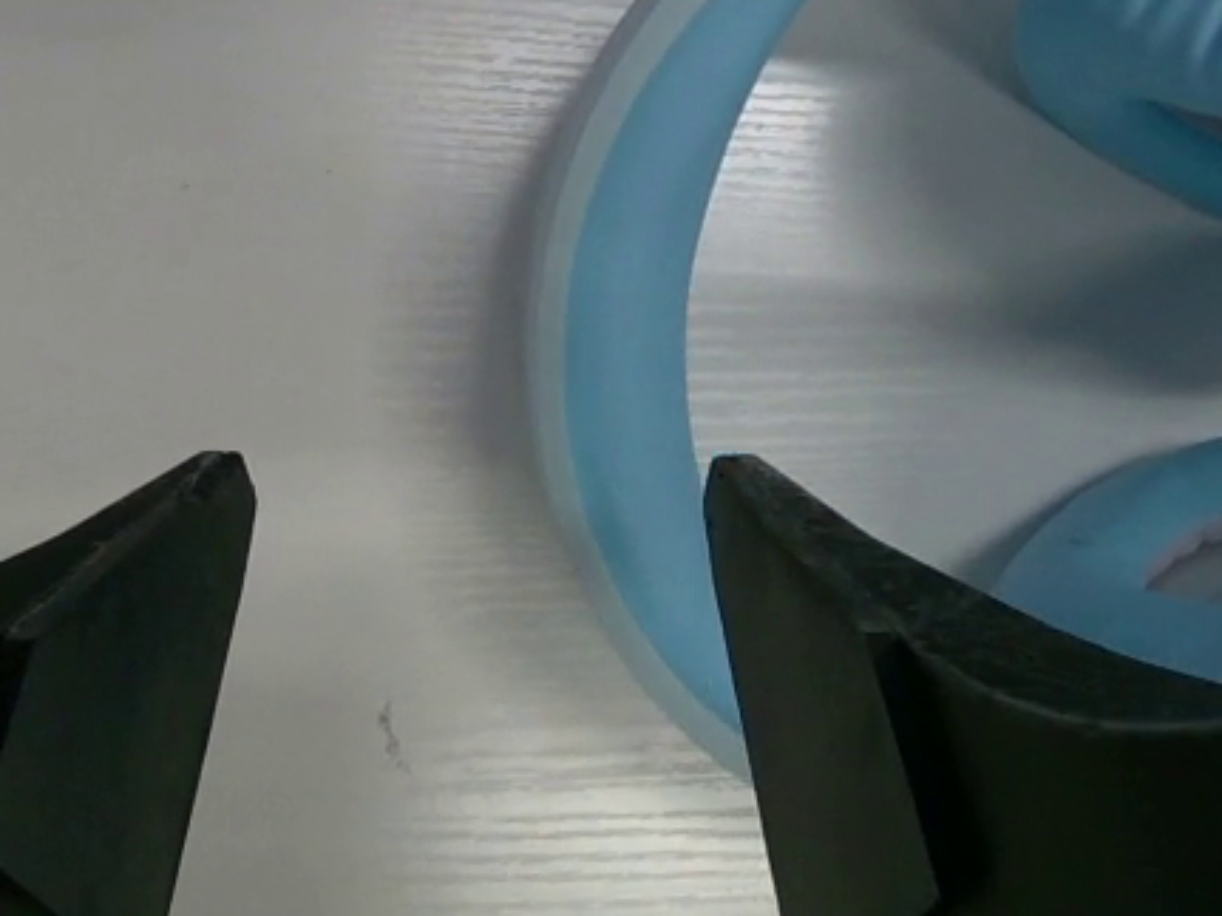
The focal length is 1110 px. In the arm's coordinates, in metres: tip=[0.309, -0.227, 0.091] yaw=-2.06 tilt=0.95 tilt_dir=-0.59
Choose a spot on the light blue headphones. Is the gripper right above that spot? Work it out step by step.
Light blue headphones: pixel (1217, 26)
Where the gripper would land: (434, 452)
Gap right in the picture ≈ 0.119 m
Gap up in the picture ≈ 0.068 m
Picture right, in the arm's axes = (cos(yaw), sin(yaw)) = (cos(-2.06), sin(-2.06)) = (-0.470, -0.883)
Picture up, in the arm's axes = (-sin(yaw), cos(yaw)) = (0.883, -0.470)
Move = gap right × picture right + gap up × picture up = 0.119 × (-0.470, -0.883) + 0.068 × (0.883, -0.470) = (0.004, -0.137) m
New position = tip + move = (0.309, -0.227) + (0.004, -0.137) = (0.313, -0.364) m
Distance to move = √(0.004² + (-0.137)²) = 0.137 m
Lined up (within 0.02 m)? 0.137 ≥ 0.02, so no
